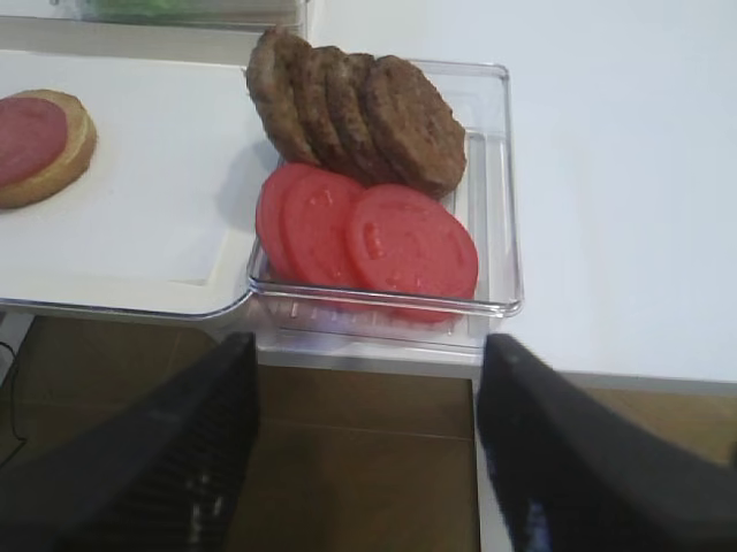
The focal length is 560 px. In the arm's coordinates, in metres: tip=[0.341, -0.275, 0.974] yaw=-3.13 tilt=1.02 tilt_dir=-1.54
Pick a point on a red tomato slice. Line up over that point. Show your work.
Red tomato slice: pixel (318, 201)
Spot straight below the gripper: (378, 527)
Offset right in the image ~ -0.030 m
Offset up in the image ~ 0.146 m
Image right, in the arm's axes = (cos(yaw), sin(yaw)) = (cos(-3.13), sin(-3.13)) = (-1.000, -0.012)
Image up, in the arm's axes = (-sin(yaw), cos(yaw)) = (0.012, -1.000)
Move = offset right * image right + offset up * image up = -0.030 * (-1.000, -0.012) + 0.146 * (0.012, -1.000) = (0.032, -0.146) m
Target = tip + move = (0.341, -0.275) + (0.032, -0.146) = (0.373, -0.421) m
Length of the move = sqrt(0.032**2 + (-0.146)**2) = 0.149 m
Lined up before moving (within 0.02 m)? 0.149 >= 0.02, so no
